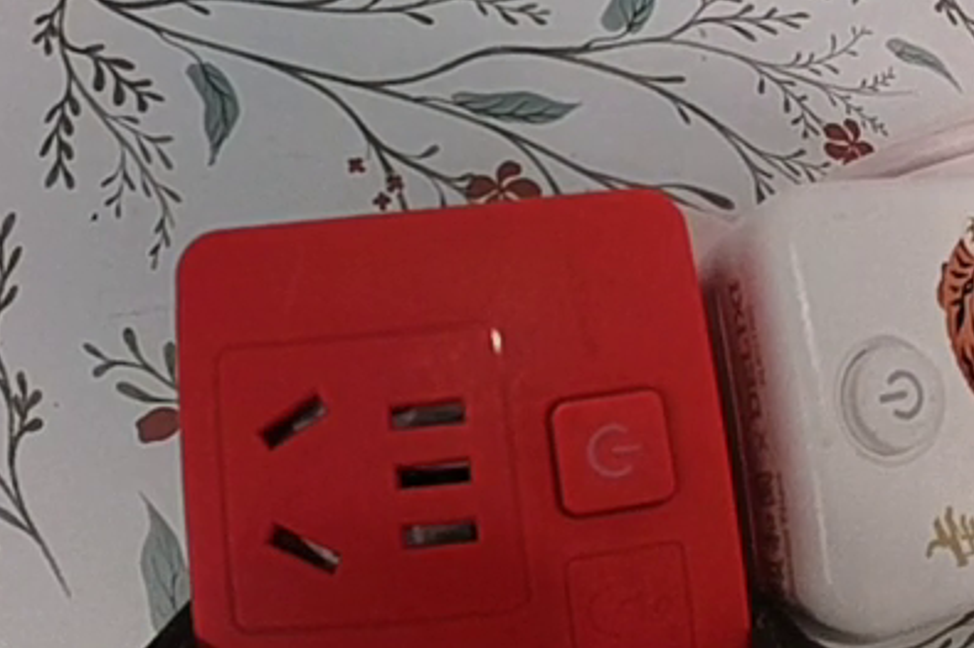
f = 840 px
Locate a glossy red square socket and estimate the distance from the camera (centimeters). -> 462,491, 8.3 cm
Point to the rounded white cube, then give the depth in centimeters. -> 930,407, 8.7 cm
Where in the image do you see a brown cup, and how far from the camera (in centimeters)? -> no brown cup visible
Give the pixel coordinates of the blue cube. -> can't see any blue cube
